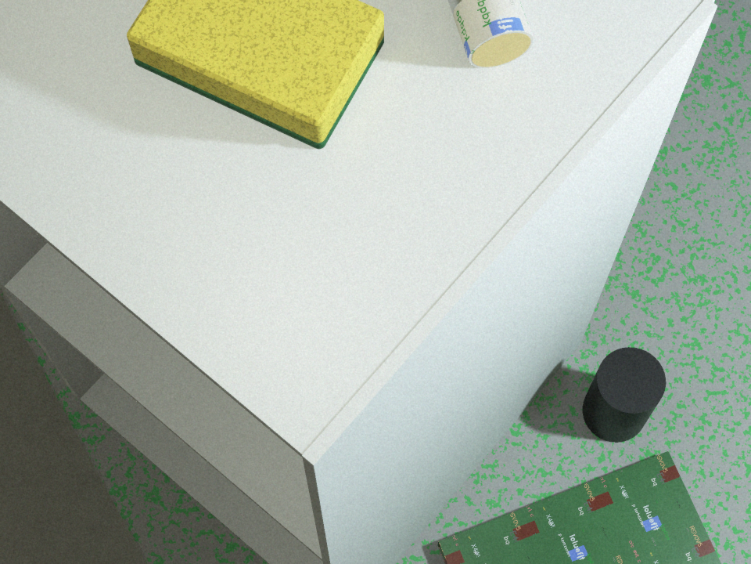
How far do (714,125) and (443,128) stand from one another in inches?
26.10

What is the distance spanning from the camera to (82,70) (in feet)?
2.447

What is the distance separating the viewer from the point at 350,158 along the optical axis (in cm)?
72.9

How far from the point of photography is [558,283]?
936 mm

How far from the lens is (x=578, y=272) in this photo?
0.974 m

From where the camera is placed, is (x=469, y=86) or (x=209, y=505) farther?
(x=209, y=505)

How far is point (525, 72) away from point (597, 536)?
55.2cm

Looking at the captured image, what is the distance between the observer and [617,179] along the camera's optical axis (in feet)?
2.814

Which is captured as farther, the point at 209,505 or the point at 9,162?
the point at 209,505

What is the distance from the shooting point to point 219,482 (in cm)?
122.1

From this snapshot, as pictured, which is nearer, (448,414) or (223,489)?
(448,414)

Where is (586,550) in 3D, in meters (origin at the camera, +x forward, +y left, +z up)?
(1.191, -0.165, -0.210)

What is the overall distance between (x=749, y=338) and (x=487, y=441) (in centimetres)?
25.6

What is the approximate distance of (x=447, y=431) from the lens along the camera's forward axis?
37.69 inches

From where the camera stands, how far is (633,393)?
116.1 centimetres

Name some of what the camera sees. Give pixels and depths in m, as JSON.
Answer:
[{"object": "sponge", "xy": [264, 56], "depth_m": 0.716}]

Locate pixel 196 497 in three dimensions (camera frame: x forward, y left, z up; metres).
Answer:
(1.217, 0.143, -0.172)

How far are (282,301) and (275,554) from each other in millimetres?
540
